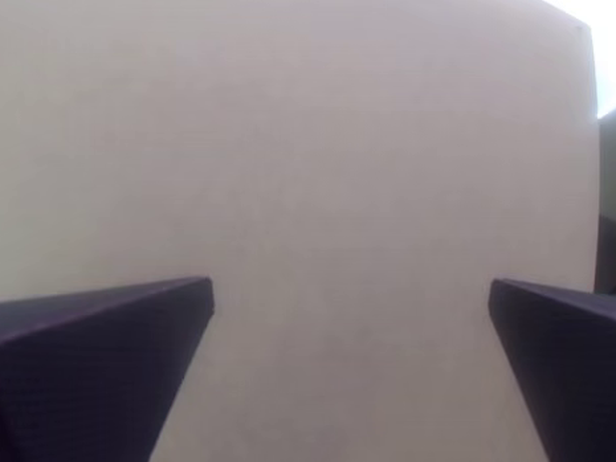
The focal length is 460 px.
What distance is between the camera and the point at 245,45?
38.0 centimetres

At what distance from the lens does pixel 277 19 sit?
0.392 metres

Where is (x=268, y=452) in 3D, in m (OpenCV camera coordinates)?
(-0.031, 0.158, 0.297)

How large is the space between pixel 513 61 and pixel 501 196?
161 mm

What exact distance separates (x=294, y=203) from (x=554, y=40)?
1.203 feet

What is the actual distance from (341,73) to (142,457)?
0.363 metres

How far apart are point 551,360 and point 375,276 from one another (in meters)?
0.265

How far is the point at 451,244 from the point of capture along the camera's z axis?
35.5 centimetres

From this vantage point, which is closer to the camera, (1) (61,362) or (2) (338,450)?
(1) (61,362)

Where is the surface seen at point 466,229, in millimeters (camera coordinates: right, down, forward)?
(131, 1, 361)

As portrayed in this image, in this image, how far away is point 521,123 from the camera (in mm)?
398

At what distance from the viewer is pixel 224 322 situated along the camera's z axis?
0.319 m

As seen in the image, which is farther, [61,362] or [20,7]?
[20,7]

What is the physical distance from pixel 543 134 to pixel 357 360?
0.282m

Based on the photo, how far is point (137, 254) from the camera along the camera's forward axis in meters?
0.322

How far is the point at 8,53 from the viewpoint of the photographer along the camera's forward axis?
346mm

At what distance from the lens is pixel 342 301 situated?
333 millimetres

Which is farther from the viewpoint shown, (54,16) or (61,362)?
(54,16)

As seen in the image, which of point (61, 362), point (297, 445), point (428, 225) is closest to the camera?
point (61, 362)

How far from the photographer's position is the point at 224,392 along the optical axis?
30.5 cm

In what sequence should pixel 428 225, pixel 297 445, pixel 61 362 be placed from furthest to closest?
pixel 428 225 → pixel 297 445 → pixel 61 362

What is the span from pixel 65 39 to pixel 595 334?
0.450 metres

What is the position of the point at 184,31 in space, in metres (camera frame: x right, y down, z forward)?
(-0.116, -0.178, 0.376)
